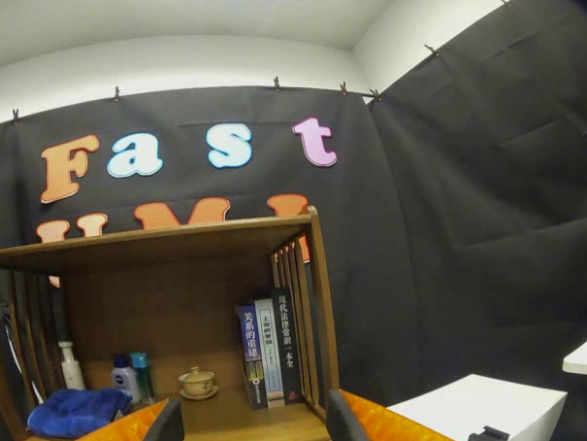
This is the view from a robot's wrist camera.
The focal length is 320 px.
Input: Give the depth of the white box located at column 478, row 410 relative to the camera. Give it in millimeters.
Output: 547 millimeters
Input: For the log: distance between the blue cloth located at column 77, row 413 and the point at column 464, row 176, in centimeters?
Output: 159 centimeters
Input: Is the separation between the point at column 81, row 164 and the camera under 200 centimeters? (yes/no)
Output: yes
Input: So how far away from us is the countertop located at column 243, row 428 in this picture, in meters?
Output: 0.45 meters
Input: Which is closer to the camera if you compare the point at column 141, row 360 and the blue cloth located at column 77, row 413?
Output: the blue cloth located at column 77, row 413
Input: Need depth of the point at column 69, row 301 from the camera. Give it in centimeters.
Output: 66 centimeters
